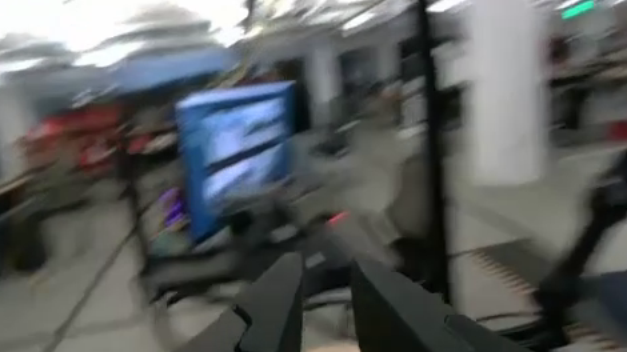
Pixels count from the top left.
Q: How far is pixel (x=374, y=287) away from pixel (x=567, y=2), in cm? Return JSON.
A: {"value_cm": 515.3}
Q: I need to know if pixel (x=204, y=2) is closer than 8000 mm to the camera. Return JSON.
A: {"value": true}
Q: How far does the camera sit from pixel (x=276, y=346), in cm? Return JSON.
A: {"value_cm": 6.1}
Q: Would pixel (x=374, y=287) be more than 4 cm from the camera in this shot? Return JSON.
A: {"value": true}
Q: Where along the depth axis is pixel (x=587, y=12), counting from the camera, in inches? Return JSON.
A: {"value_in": 170.3}
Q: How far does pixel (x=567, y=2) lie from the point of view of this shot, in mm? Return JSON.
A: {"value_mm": 4323}
